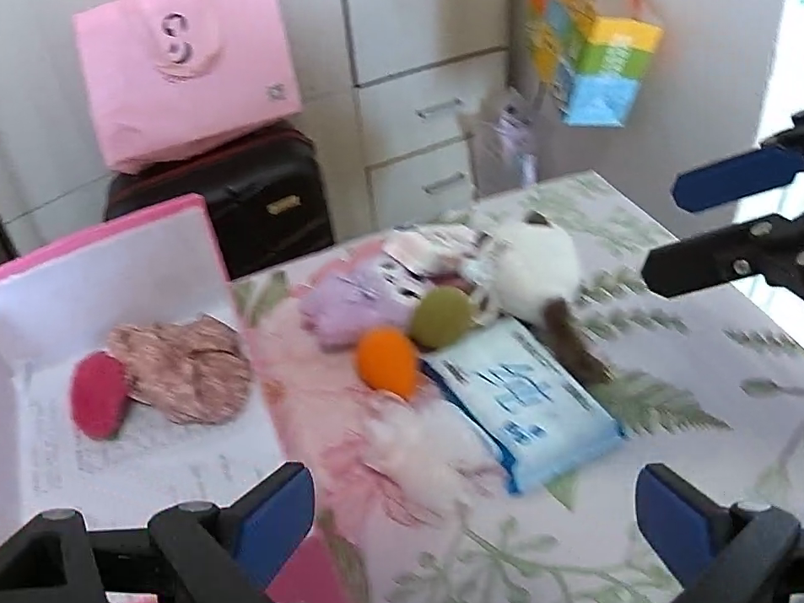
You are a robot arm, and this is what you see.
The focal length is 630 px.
If the camera swivels sideways, in which direction, right or left, is the black suitcase at pixel (261, 188) lost before it is ever centred? Answer: right
If the camera had to dodge the black suitcase at pixel (261, 188), which way should it dodge, left or right? Answer: right
